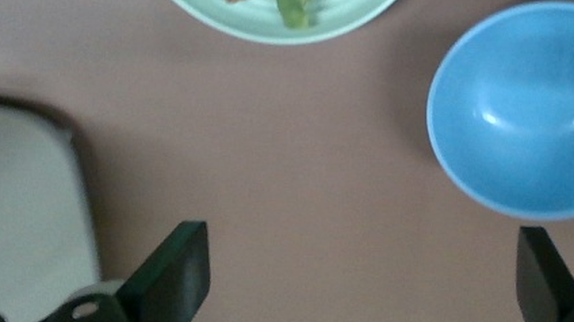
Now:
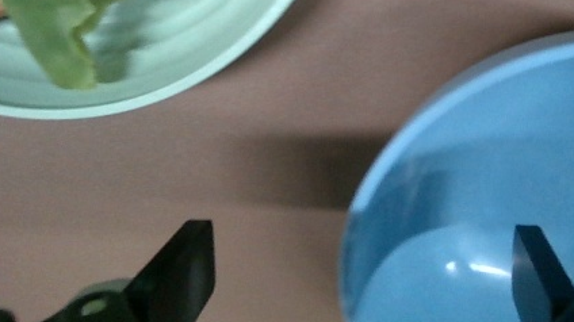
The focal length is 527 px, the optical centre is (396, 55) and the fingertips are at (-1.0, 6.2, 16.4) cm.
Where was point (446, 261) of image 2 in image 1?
[475, 110]
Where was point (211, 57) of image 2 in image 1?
[362, 15]
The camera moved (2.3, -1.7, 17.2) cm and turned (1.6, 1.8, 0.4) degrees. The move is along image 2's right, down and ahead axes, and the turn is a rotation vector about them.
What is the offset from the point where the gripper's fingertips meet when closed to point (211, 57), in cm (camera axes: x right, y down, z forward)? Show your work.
Same point in image 1: (362, 15)
Lens distortion: small
Corrected for the turn = (362, 15) rotated by (-1.6, -1.8, -0.4) degrees = (345, 30)
Disparity in x = 345 - 211 = 134 px
Pixels from centre = 345 - 396 = -51 px
Depth = (focal length * move right - pixels from centre * move ahead) / disparity = (527 * 2.3 - (-51) * 17.2) / 134 = (1212.1 - (-877.2)) / 134 = 2089.3 / 134 = 15.6 cm
Right of the camera = (x - centre x) * depth / focal length = (211 - 396) * 15.6 / 527 = -5.5 cm
Down from the camera = (y - centre y) * depth / focal length = (57 - 55) * 15.6 / 527 = 0.1 cm
From the fingertips = (right, down, depth) - fingertips = (-5.5, 0.1, 15.6) - (-1.0, 6.2, 16.4) = (-4.5, -6.1, -0.8) cm
Between the fingers? no
